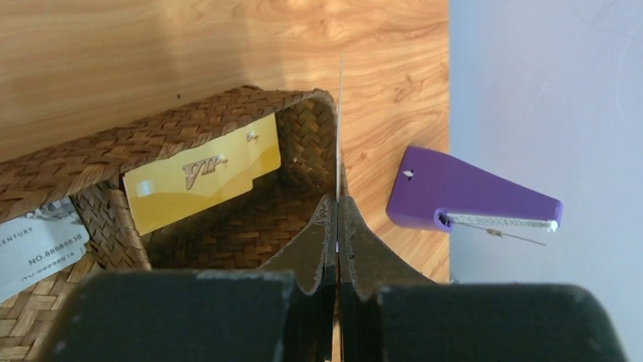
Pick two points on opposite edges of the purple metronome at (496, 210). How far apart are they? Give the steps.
True span ≈ 20.1 cm
Edge pixels: (394, 182), (557, 228)
Span in pixels = √((557 - 394)² + (228 - 182)²) = 169 px
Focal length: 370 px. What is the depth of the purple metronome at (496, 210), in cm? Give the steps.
Distance = focal length × true span / span in pixels = 370 × 20.1 / 169 = 44.0 cm
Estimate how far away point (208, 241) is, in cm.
26.7
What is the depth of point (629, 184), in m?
0.561
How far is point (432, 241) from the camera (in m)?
0.650
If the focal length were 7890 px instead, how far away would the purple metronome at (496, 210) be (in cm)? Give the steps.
Distance = focal length × true span / span in pixels = 7890 × 20.1 / 169 = 938.4 cm
